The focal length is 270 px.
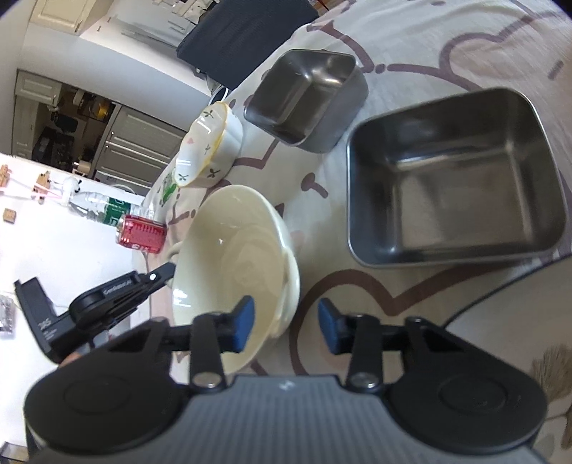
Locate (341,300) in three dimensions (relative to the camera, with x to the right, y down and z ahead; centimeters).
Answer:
(4.4, 4.7, 20.7)

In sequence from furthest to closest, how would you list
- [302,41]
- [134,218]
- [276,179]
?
1. [134,218]
2. [302,41]
3. [276,179]

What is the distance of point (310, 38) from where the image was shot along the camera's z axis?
0.307 metres

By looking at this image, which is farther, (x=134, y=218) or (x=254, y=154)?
(x=134, y=218)

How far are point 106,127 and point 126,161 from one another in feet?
1.588

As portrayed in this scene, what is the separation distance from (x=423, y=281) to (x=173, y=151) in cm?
263.4

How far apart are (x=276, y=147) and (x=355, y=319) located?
0.259 meters

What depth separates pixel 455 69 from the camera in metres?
0.165

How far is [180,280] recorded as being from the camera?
27.9 centimetres

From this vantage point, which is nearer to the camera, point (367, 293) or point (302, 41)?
point (367, 293)

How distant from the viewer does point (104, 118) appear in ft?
5.703

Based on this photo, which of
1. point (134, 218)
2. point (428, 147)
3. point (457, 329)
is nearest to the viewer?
point (457, 329)

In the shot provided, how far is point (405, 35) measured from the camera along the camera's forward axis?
204 millimetres

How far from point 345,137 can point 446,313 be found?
179 mm

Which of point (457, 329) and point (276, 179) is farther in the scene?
point (276, 179)

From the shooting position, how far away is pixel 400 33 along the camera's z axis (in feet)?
0.685

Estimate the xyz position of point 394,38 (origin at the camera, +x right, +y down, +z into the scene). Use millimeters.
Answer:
(121, -229, 214)

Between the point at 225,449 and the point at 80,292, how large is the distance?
1111mm

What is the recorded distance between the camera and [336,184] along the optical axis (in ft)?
0.769

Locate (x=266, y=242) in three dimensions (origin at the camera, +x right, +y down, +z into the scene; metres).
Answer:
(-0.017, 0.000, 0.230)

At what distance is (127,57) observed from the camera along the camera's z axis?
4.216 feet

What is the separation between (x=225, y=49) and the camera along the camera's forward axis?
0.621 meters

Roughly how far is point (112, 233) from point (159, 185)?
61.7cm
